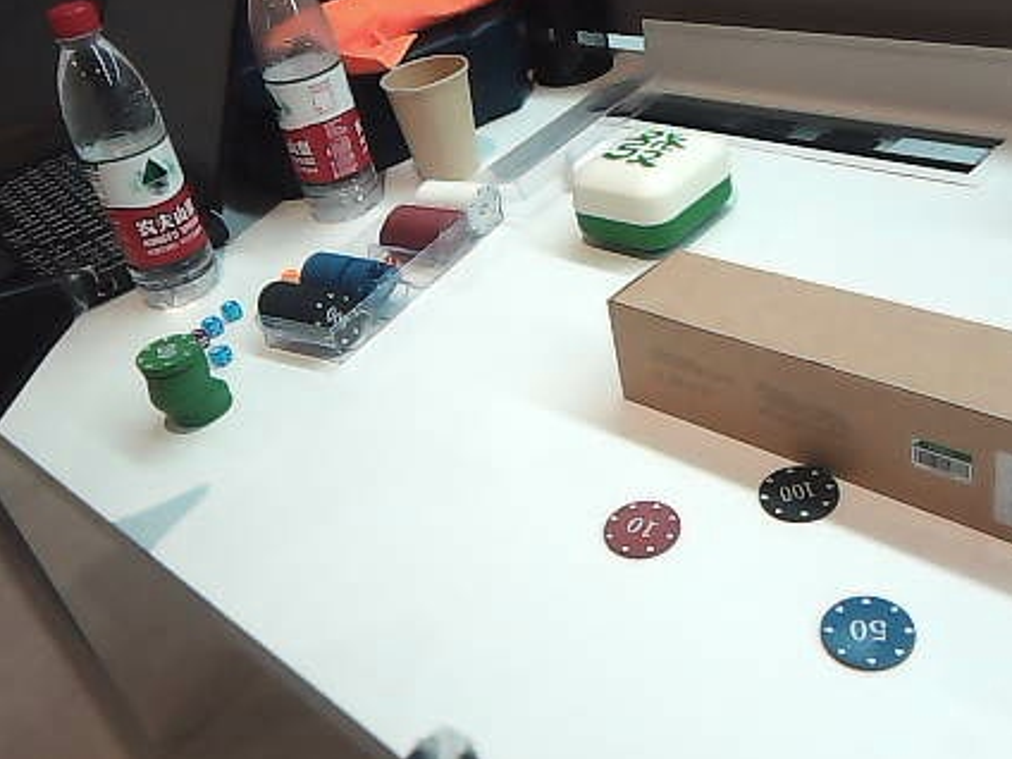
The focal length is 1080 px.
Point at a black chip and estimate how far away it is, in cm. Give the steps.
Location: (798, 495)
Opposite edges: (760, 492), (838, 492)
Span in pixels = 838 - 760 = 78 px
Real span ≈ 3.8 cm
Depth = focal length × real span / span in pixels = 1080 × 3.8 / 78 = 52.6 cm
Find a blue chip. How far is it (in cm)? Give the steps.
Location: (865, 633)
Opposite edges: (819, 633), (915, 633)
Span in pixels = 915 - 819 = 96 px
Real span ≈ 3.9 cm
Depth = focal length × real span / span in pixels = 1080 × 3.9 / 96 = 43.9 cm
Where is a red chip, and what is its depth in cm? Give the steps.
Location: (643, 526)
Opposite edges: (605, 531), (681, 531)
Span in pixels = 681 - 605 = 76 px
Real span ≈ 3.8 cm
Depth = focal length × real span / span in pixels = 1080 × 3.8 / 76 = 54.0 cm
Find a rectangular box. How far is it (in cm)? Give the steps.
Location: (912, 387)
Opposite edges: (891, 497), (937, 314)
Span in pixels = √((937 - 891)² + (497 - 314)²) = 189 px
Real span ≈ 9.0 cm
Depth = focal length × real span / span in pixels = 1080 × 9.0 / 189 = 51.4 cm
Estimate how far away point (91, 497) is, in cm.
65.4
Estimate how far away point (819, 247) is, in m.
0.731
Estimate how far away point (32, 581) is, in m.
1.207
